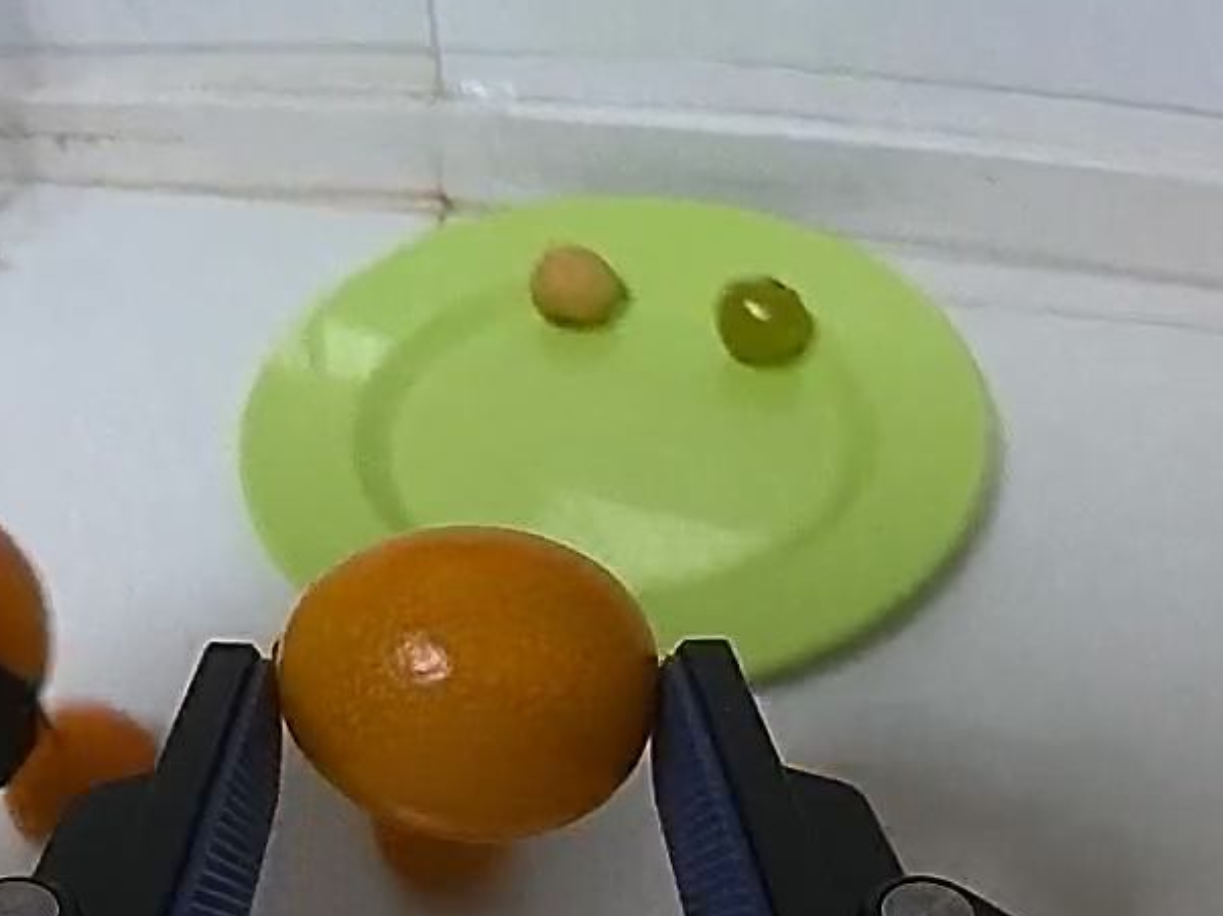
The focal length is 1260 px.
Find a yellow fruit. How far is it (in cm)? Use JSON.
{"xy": [464, 679], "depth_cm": 11.0}
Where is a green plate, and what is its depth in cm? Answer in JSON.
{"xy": [779, 514], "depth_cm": 33.5}
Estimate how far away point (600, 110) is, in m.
0.463
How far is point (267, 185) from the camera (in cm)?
52.4
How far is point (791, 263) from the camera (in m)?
0.414
